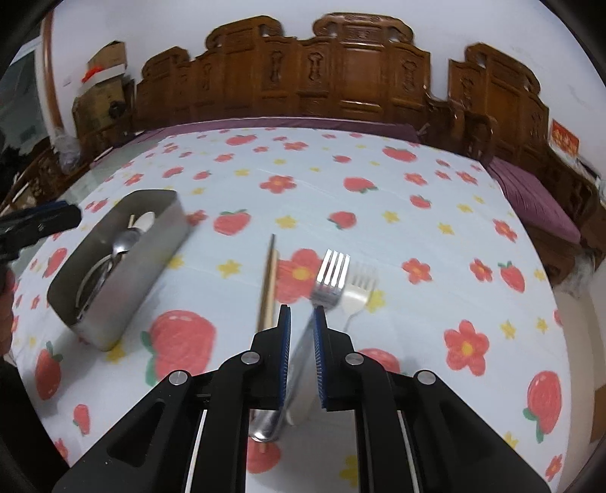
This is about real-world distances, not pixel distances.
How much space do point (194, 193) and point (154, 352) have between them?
0.882ft

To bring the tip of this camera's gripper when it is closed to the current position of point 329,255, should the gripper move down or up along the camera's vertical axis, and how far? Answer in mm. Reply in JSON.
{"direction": "up", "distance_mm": 37}

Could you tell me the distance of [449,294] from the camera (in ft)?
0.673

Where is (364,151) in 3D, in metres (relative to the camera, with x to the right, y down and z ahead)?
(0.132, -0.219, 0.446)

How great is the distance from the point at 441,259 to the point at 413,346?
0.118 meters

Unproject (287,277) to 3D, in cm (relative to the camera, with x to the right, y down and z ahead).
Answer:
(-1.4, 2.1, 23.0)

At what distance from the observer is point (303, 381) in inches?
6.29

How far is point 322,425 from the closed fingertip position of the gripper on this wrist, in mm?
87

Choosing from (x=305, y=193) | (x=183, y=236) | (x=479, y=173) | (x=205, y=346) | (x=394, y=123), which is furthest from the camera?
(x=394, y=123)

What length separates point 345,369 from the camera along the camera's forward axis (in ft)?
0.231

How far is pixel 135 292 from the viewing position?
0.197 meters

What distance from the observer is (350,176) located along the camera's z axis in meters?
0.367

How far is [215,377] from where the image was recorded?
6.6cm

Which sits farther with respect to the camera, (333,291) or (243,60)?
(243,60)

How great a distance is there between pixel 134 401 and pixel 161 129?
5.967 feet

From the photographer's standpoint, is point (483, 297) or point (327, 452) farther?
point (483, 297)

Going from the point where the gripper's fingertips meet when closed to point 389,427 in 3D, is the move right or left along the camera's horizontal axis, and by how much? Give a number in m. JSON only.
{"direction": "right", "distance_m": 0.021}

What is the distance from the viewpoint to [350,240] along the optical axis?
262 mm

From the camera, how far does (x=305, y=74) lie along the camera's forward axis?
3.150 feet

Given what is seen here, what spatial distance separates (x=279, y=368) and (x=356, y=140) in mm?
542

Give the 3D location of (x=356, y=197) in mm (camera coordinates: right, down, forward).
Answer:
(80, -85, 324)

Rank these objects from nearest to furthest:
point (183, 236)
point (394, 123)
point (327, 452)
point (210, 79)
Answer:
point (327, 452)
point (183, 236)
point (394, 123)
point (210, 79)

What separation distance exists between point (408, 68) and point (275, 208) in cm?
114.1

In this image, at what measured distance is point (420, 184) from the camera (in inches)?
13.98

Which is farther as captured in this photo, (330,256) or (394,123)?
(394,123)

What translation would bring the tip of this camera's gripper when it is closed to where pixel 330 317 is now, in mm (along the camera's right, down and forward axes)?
(24, 17, 68)

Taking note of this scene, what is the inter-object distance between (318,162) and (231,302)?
30.7 cm
